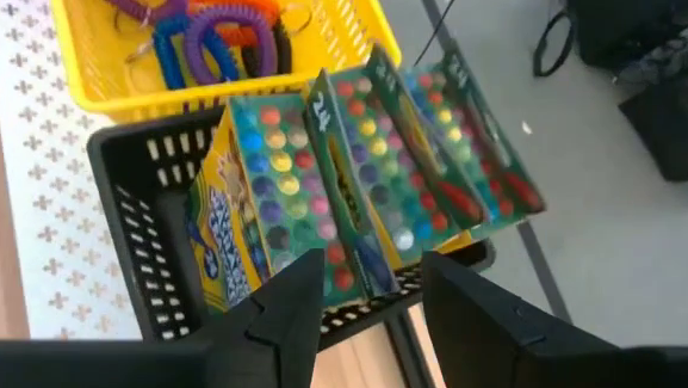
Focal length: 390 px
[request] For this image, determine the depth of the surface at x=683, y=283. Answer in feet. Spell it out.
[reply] six feet
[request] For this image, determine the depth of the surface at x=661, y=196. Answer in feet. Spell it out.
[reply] six feet
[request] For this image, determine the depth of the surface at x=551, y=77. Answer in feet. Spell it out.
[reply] six feet
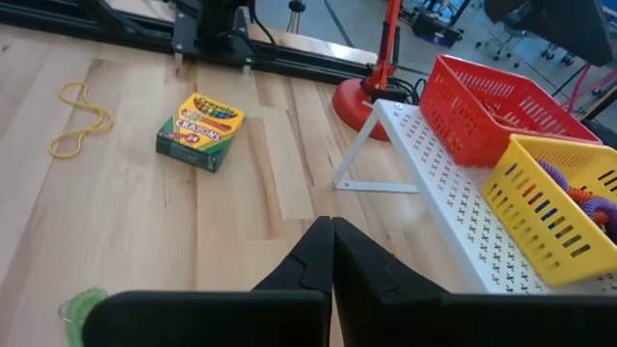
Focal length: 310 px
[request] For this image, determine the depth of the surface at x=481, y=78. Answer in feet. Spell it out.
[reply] one foot
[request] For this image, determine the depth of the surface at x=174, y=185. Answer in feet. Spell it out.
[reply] one foot
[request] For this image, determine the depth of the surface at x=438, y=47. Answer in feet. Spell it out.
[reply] thirteen feet
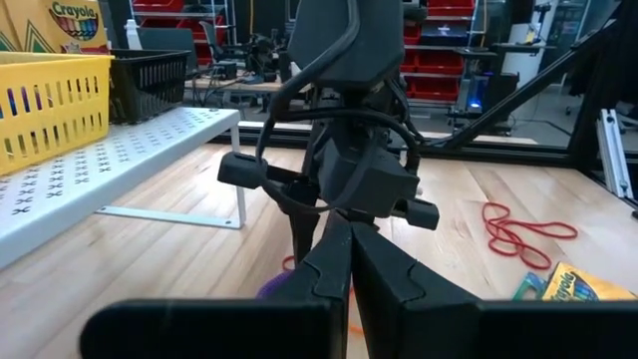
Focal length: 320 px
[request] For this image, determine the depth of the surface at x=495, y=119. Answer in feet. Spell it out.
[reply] two feet
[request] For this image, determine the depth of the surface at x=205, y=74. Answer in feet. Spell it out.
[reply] seven feet
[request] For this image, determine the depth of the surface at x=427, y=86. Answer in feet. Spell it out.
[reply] twelve feet
